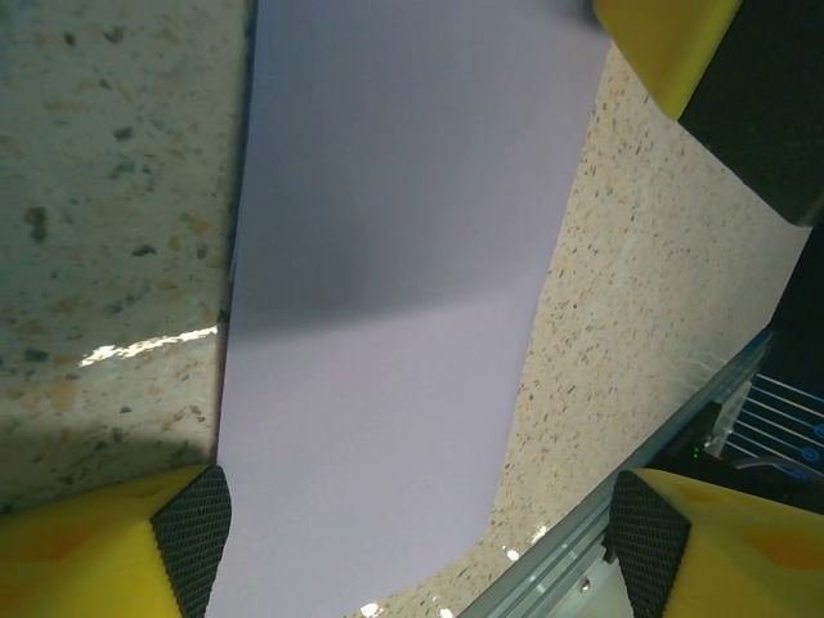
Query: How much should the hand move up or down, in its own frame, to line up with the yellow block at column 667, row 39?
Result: up 7.6 centimeters
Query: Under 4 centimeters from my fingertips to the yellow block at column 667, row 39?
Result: no
